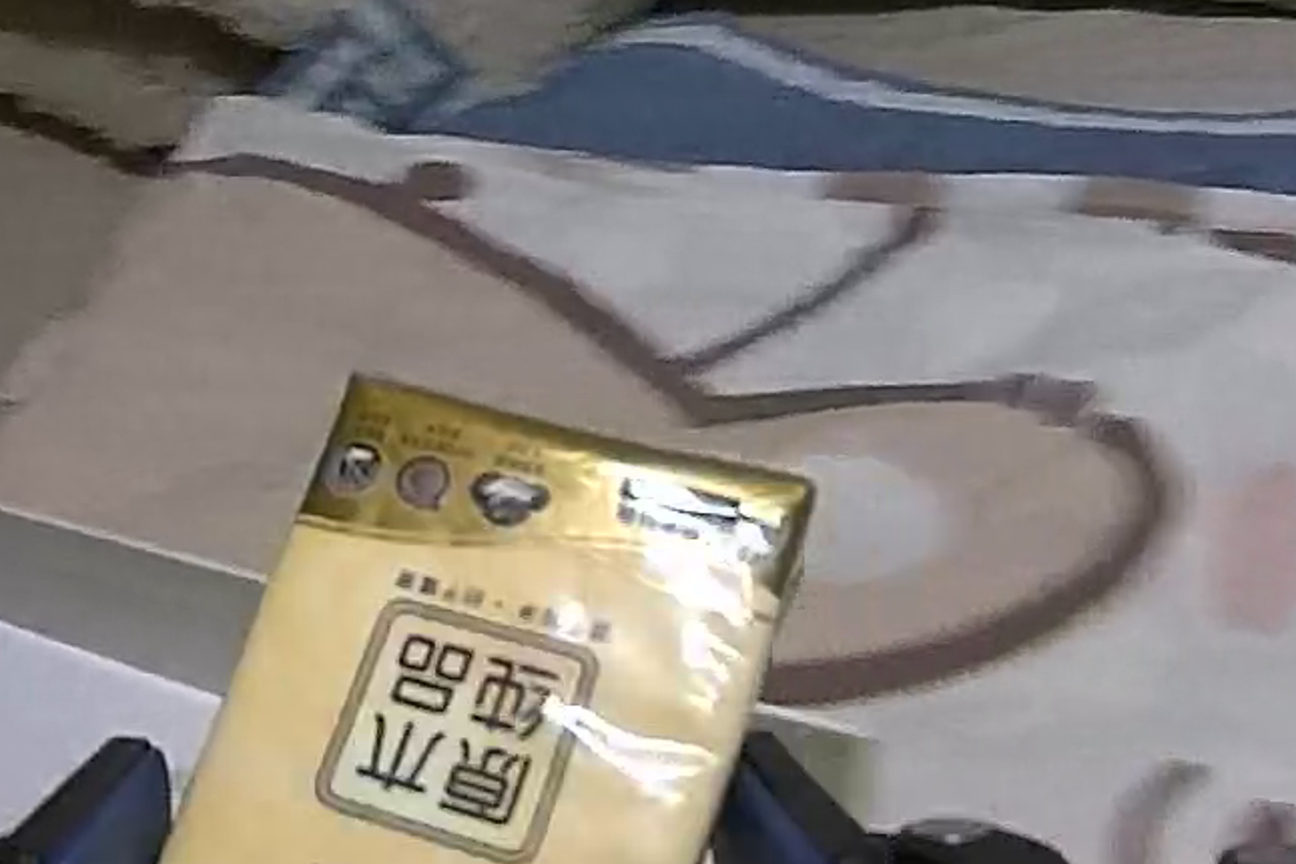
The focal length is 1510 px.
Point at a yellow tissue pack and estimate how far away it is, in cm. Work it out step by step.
Location: (458, 782)
Edges: (231, 683), (706, 831)
Apparent size = √((706 - 231)² + (831 - 683)²) = 498 px
Actual size ≈ 4.4 cm
Depth = focal length × actual size / apparent size = 1510 × 4.4 / 498 = 13.3 cm
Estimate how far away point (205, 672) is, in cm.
37.1
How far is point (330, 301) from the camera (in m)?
0.48
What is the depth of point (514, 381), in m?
0.45
